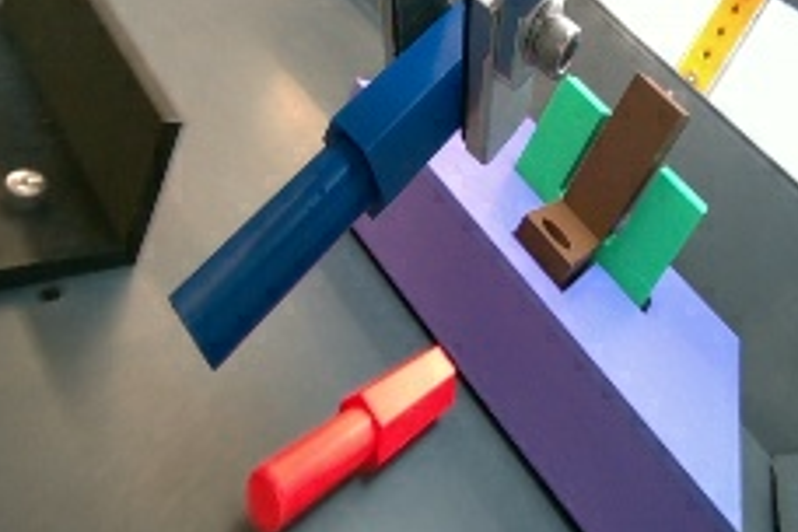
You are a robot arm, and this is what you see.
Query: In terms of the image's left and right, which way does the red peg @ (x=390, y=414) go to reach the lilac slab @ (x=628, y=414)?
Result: right
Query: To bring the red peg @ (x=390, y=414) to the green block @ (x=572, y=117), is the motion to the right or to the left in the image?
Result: right
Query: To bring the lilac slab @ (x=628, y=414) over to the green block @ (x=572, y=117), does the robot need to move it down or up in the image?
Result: up
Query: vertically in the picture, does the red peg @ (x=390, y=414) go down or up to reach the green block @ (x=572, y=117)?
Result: up
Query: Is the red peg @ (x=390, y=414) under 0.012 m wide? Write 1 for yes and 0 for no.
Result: 0
